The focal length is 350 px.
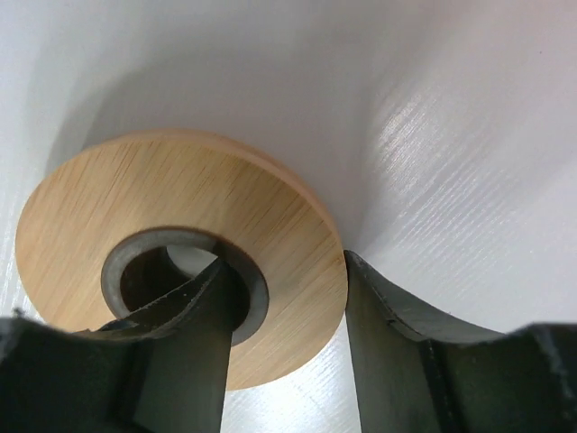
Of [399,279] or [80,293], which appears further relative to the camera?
[399,279]

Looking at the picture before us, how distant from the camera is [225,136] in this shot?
0.125 metres

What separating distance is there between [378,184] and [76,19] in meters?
0.114

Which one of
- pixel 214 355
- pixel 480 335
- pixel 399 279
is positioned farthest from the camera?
pixel 399 279

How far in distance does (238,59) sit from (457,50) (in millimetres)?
69

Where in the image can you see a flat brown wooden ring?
[180, 198]

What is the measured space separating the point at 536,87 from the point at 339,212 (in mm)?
78

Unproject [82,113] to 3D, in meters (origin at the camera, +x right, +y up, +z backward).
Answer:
(-0.074, 0.037, -0.123)

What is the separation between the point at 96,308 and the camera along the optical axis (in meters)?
0.133

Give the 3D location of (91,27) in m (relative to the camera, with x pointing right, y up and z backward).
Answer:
(-0.063, 0.060, -0.109)

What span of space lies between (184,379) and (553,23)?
14.1 centimetres

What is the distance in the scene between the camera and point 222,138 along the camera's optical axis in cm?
12.0

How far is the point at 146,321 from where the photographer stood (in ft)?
0.256

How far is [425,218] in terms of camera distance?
14.0 cm

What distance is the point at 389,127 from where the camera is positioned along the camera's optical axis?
122mm

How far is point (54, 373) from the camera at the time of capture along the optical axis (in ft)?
0.129

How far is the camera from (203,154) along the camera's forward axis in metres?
0.105

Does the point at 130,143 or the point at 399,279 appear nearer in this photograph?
the point at 130,143
